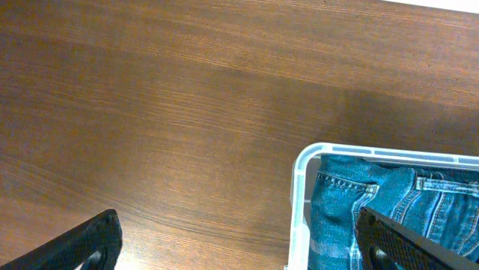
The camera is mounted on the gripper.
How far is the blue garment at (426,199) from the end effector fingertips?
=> 26.6 centimeters
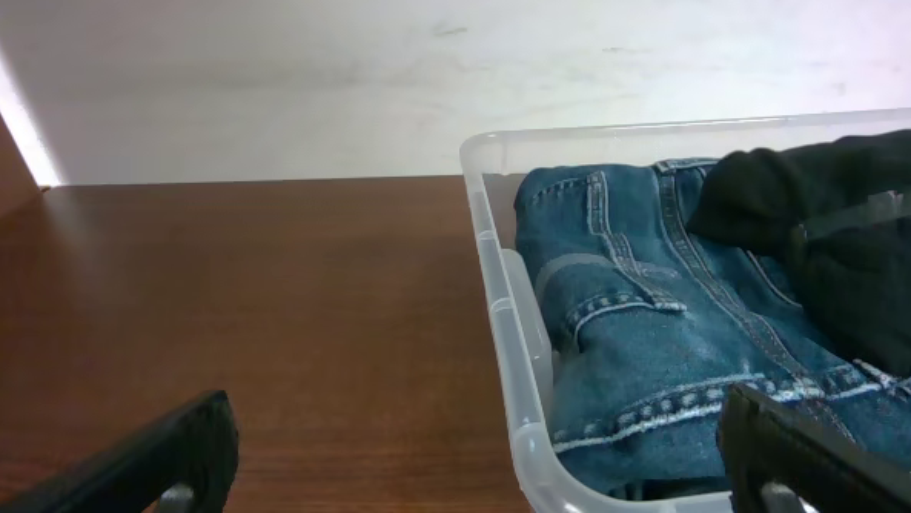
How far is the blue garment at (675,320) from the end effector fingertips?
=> 14.0 centimeters
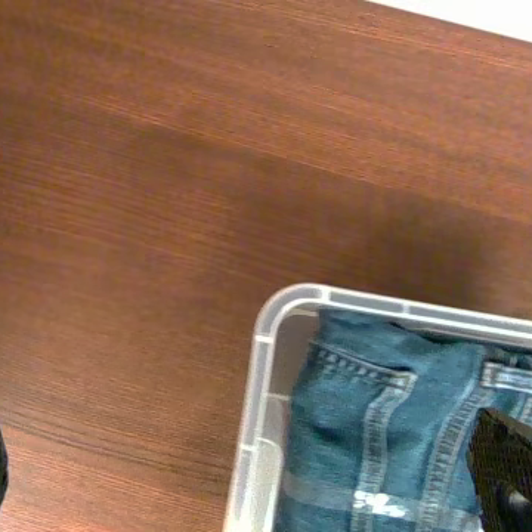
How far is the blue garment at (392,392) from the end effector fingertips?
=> 20.3 centimeters
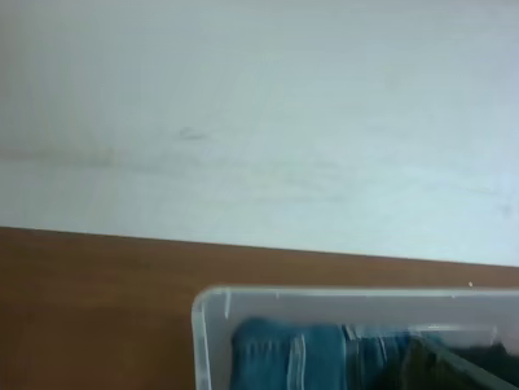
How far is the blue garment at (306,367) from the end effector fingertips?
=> 26.8 centimeters
